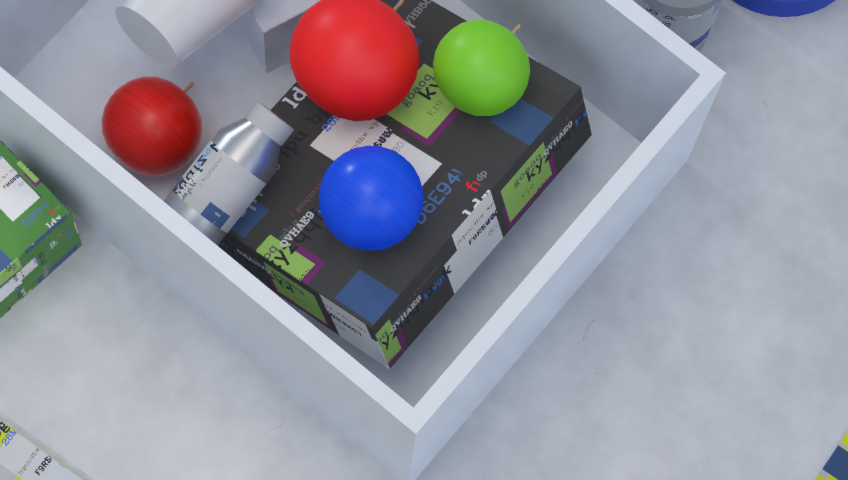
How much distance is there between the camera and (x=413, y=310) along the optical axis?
1535mm

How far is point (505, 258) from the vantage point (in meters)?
1.638

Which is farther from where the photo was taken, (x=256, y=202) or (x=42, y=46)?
(x=42, y=46)

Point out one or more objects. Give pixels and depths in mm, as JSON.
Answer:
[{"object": "bottle", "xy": [230, 172], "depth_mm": 1521}]

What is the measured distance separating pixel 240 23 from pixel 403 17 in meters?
0.121

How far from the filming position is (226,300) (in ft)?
4.957

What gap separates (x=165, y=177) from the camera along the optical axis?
1.646 meters

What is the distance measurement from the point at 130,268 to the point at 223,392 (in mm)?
107

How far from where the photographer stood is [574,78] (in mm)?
1658

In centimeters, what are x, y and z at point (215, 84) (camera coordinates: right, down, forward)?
(-14.3, -10.7, 166.7)

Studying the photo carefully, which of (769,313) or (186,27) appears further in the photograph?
(769,313)

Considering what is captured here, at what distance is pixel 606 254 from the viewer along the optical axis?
64.60 inches

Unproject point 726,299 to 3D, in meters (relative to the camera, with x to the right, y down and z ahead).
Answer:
(0.205, 0.040, 1.639)

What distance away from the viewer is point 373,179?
1.480 m

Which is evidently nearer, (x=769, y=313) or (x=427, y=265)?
(x=427, y=265)

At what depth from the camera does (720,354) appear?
1.628 metres

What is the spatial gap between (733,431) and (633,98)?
0.231m

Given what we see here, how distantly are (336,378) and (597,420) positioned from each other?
0.226 m
